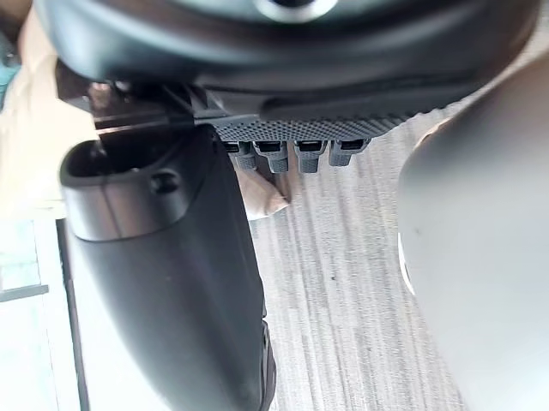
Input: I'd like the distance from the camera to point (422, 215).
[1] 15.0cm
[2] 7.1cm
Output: 2
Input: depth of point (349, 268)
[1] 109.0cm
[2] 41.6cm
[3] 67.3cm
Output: 3
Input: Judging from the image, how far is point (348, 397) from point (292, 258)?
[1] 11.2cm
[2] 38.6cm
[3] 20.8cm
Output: 2
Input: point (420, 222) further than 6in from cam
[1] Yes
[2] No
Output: 2
